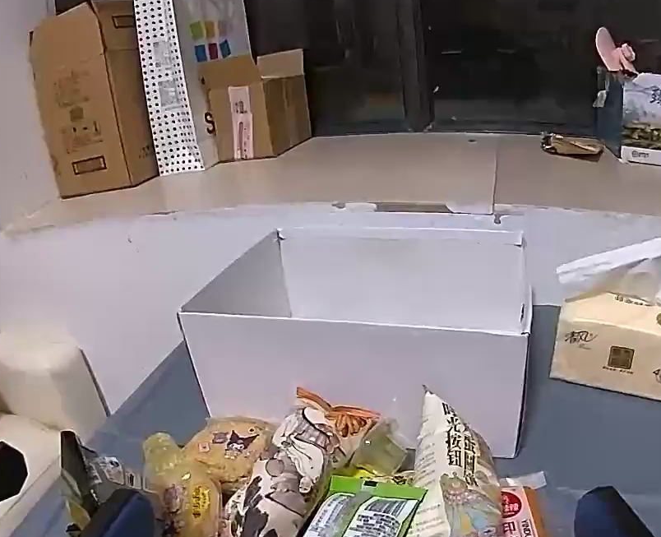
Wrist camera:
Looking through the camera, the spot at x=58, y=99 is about 35.7 in away.
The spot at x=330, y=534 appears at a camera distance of 11.1 in.
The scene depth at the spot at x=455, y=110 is 42.0 in.
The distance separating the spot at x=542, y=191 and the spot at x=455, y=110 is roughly 20.9 in.
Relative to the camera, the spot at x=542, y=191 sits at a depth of 23.6 in.
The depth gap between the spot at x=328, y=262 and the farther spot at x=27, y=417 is 13.7 in.
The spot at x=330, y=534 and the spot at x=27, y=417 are 37.1 in apart.
